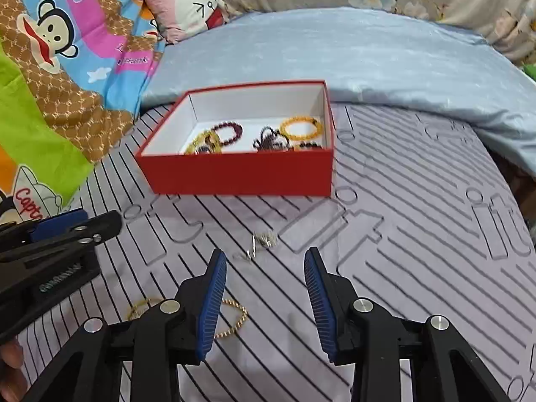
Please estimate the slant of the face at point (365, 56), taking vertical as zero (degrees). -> around 89°
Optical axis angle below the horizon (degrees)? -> around 48°
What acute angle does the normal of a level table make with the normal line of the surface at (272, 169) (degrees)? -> around 90°
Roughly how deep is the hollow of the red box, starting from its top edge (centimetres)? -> around 6.2 cm
